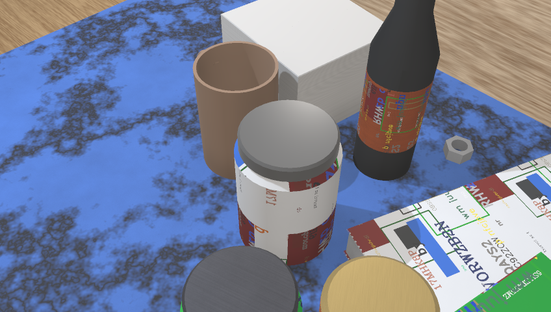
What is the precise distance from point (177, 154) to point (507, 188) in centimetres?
32.6

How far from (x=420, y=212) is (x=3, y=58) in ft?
1.78

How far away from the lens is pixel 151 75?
0.67 m

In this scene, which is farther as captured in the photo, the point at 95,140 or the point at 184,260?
the point at 95,140

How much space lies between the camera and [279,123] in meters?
0.43

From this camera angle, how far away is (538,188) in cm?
50.2

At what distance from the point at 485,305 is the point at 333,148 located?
0.20m

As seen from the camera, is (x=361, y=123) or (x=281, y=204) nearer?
(x=281, y=204)

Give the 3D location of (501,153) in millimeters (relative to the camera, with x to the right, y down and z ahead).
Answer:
(240, -2, 581)

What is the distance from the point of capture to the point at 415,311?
1.094ft

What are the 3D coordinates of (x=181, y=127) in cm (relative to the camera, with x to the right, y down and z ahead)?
(-10.4, -3.2, 60.6)

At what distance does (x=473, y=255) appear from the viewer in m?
0.45

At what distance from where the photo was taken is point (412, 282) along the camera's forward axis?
347 millimetres

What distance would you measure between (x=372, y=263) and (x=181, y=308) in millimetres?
129

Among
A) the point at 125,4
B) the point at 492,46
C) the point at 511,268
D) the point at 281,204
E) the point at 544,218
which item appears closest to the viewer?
the point at 281,204

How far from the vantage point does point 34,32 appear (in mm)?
2025

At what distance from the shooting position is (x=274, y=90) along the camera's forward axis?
1.634 ft
